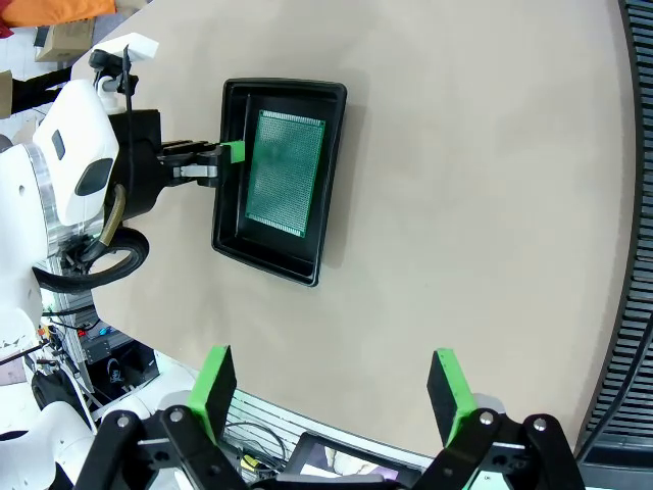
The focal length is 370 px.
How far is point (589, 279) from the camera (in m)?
0.241
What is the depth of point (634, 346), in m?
0.211
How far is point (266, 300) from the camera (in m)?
0.427
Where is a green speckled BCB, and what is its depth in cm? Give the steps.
Location: (283, 172)
Opposite edges: (273, 227), (293, 115)
Apparent size = sqrt((293 - 273)^2 + (227 - 115)^2) = 114 px
Actual size: about 11.8 cm
Depth = focal length * actual size / apparent size = 370 * 11.8 / 114 = 38.3 cm
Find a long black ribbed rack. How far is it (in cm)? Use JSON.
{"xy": [637, 203], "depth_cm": 19.9}
